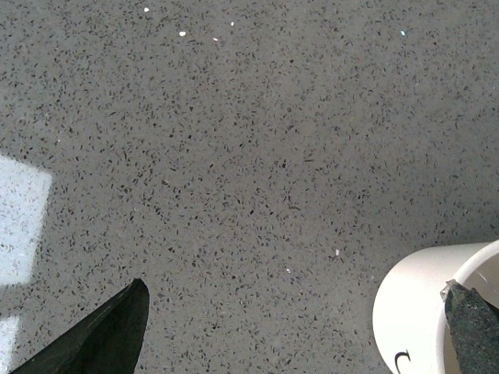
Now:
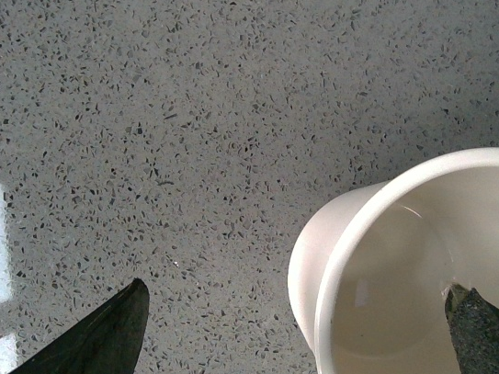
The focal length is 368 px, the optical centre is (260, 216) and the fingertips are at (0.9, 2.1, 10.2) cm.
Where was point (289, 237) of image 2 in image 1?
[378, 271]
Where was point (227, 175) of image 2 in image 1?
[341, 213]
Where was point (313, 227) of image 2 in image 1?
[406, 268]
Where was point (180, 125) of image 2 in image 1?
[314, 168]
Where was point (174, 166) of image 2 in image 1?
[303, 197]
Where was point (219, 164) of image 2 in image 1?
[336, 204]
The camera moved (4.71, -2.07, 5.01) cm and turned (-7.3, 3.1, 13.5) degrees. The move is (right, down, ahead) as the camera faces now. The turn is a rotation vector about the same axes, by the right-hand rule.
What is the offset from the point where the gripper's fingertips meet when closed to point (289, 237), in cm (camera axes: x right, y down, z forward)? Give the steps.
Same point in image 1: (378, 271)
Lens distortion: small
Without the rotation = (378, 271) rotated by (7.3, -3.1, -13.5) degrees = (360, 198)
Parallax in x = 360 - 289 = 71 px
Pixels from centre = 360 - 260 = 100 px
Depth = (focal length * move right - pixels from centre * move ahead) / parallax = (368 * 4.71 - 100 * 5.01) / 71 = (1733.28 - 501) / 71 = 1232.28 / 71 = 17.4 cm
Right of the camera = (x - centre x) * depth / focal length = (289 - 260) * 17.4 / 368 = 1.4 cm
Down from the camera = (y - centre y) * depth / focal length = (237 - 216) * 17.4 / 368 = 1.0 cm
From the fingertips = (right, down, depth) - fingertips = (1.4, 1.0, 17.4) - (0.9, 2.1, 10.2) = (0.5, -1.1, 7.2) cm
Between the fingers? no
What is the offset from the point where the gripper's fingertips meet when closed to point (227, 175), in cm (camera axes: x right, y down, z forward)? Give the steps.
Same point in image 1: (341, 213)
Lens distortion: small
Without the rotation = (341, 213) rotated by (7.3, -3.1, -13.5) degrees = (313, 150)
Parallax in x = 313 - 227 = 86 px
Pixels from centre = 313 - 260 = 53 px
Depth = (focal length * move right - pixels from centre * move ahead) / parallax = (368 * 4.71 - 53 * 5.01) / 86 = (1733.28 - 265.53) / 86 = 1467.75 / 86 = 17.1 cm
Right of the camera = (x - centre x) * depth / focal length = (227 - 260) * 17.1 / 368 = -1.5 cm
Down from the camera = (y - centre y) * depth / focal length = (175 - 216) * 17.1 / 368 = -1.9 cm
From the fingertips = (right, down, depth) - fingertips = (-1.5, -1.9, 17.1) - (0.9, 2.1, 10.2) = (-2.4, -4.0, 6.9) cm
Between the fingers? no
